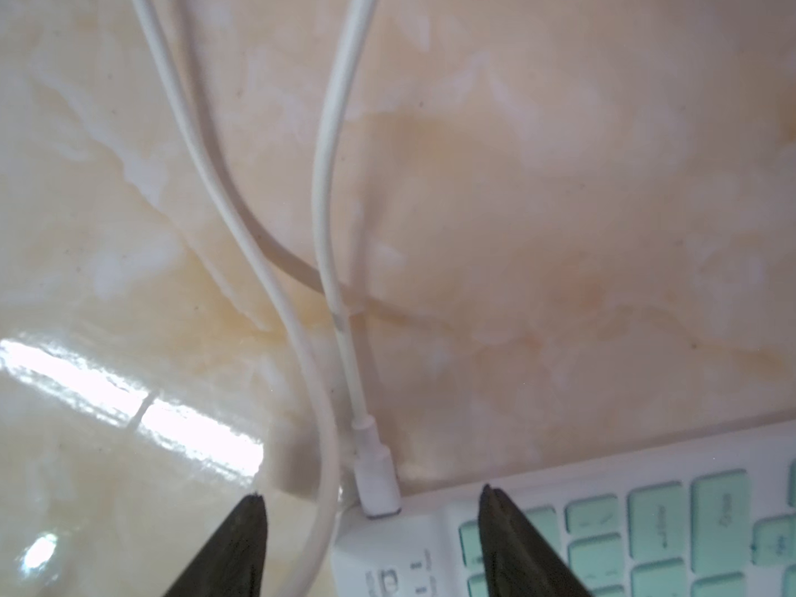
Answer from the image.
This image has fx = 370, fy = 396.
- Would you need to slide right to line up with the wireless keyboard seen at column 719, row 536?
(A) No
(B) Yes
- B
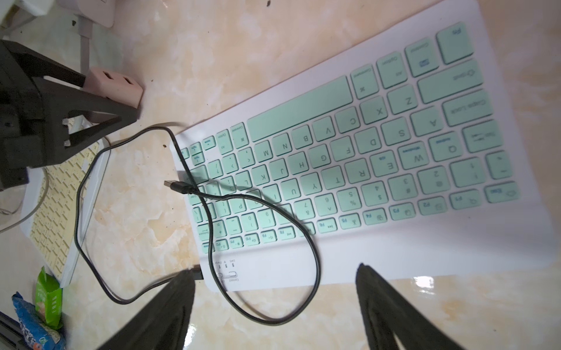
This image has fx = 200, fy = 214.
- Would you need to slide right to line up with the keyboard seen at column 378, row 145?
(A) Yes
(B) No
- A
